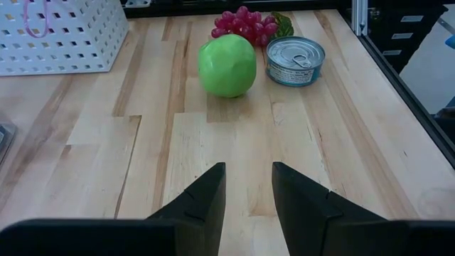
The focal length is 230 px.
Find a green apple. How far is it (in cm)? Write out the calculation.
Position in the image: (226, 60)
Edge pixels: (227, 35), (227, 97)
Size in pixels = 97 - 35 = 62 px
Real size ≈ 7.6 cm
Depth = focal length * real size / size in pixels = 230 * 7.6 / 62 = 28.2 cm
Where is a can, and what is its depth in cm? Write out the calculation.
Position in the image: (296, 54)
Edge pixels: (267, 60), (322, 62)
Size in pixels = sqrt((322 - 267)^2 + (62 - 60)^2) = 55 px
Real size ≈ 7.7 cm
Depth = focal length * real size / size in pixels = 230 * 7.7 / 55 = 32.2 cm
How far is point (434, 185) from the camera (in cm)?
23.9
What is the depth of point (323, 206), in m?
0.06
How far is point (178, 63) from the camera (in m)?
0.38
